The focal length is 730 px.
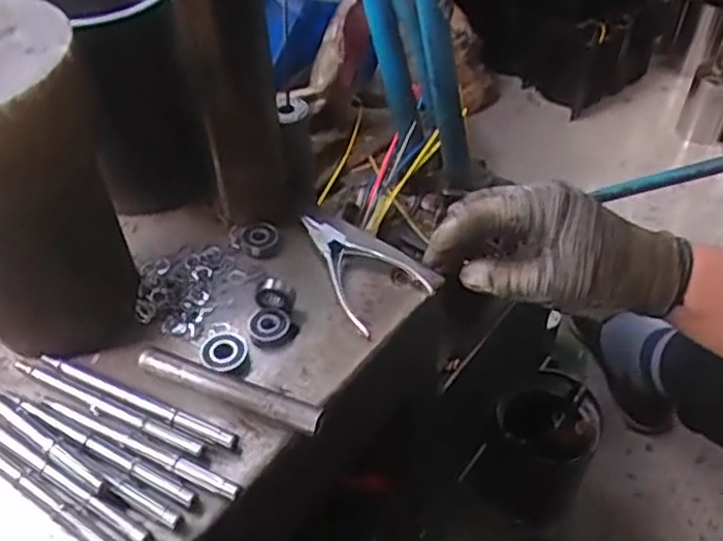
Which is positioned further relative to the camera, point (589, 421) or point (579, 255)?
point (589, 421)

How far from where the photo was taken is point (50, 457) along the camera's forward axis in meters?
0.467

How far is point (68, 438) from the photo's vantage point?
48.0 centimetres

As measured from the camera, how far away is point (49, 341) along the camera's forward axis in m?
0.520

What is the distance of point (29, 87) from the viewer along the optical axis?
399 millimetres

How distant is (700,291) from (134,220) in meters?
0.453

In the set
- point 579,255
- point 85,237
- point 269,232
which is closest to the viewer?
point 579,255

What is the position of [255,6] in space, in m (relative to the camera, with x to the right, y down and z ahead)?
(-0.075, -0.186, 0.511)

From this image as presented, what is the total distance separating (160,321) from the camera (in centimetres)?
56.2

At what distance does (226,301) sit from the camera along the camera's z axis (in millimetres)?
573

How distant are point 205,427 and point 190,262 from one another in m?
0.165

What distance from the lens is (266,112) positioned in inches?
22.87

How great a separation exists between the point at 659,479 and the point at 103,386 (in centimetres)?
71.4

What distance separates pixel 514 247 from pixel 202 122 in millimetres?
270

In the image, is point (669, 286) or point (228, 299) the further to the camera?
point (228, 299)

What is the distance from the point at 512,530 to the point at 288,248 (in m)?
0.491

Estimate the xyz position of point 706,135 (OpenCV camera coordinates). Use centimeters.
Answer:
(63.1, -24.6, 132.6)

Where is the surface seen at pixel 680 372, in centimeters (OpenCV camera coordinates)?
(36.0, 11.5, 82.0)

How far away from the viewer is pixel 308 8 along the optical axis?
0.820m

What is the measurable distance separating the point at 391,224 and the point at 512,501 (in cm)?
40.3

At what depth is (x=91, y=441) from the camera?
0.481 meters

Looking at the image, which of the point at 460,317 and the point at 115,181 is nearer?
the point at 115,181

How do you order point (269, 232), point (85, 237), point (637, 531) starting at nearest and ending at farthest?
point (85, 237) → point (269, 232) → point (637, 531)
